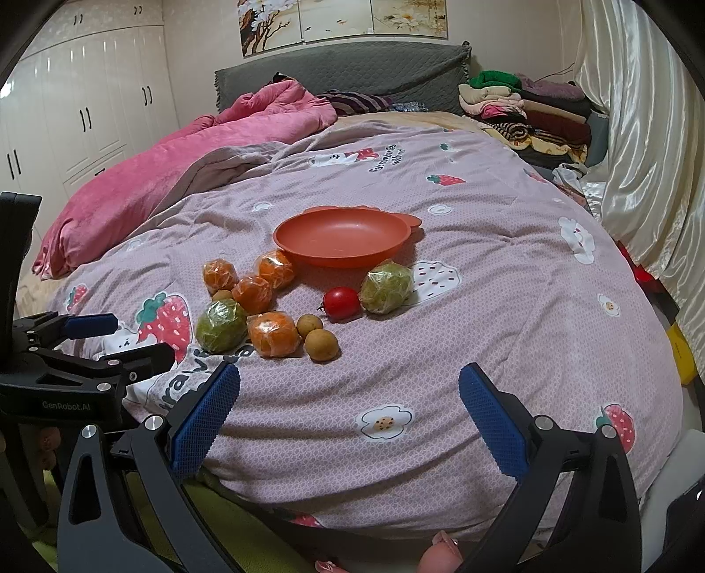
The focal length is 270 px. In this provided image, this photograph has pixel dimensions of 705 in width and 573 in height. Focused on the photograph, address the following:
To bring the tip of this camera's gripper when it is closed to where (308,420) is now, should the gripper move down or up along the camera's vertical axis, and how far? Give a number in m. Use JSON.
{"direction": "down", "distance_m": 0.053}

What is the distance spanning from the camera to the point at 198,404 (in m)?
0.077

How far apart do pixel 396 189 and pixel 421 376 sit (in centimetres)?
32.5

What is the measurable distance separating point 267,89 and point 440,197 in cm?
155.1

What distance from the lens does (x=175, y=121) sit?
2032mm

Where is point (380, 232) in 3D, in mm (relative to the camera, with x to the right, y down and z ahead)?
(37, -70, 318)

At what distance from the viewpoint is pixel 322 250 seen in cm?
30.8

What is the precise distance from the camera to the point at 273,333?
0.669 feet

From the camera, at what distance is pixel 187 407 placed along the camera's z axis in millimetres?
74

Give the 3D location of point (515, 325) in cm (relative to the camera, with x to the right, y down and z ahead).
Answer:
(14.6, 3.1, 20.5)

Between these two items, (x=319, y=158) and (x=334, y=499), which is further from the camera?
(x=319, y=158)

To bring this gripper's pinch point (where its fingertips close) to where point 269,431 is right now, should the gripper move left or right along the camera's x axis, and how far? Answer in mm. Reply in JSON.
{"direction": "left", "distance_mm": 58}

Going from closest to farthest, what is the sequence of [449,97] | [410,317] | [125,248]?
[410,317], [125,248], [449,97]

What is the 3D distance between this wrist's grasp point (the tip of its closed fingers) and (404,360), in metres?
0.077

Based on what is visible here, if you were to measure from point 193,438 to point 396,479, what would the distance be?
0.453 feet

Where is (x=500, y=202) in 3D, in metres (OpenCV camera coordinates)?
(0.234, -0.137, 0.356)

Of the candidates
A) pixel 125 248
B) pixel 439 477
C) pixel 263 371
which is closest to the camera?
pixel 439 477

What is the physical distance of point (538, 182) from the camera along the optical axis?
462 millimetres

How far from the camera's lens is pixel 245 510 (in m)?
0.156

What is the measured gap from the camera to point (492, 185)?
0.423 m

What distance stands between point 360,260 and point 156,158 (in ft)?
1.986

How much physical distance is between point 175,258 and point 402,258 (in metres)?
0.294

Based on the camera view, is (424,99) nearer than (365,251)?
No

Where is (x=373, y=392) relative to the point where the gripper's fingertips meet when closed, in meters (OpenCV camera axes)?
(0.016, 0.036, 0.053)

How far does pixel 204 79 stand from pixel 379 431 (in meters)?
3.041

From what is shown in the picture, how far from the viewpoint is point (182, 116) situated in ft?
6.649
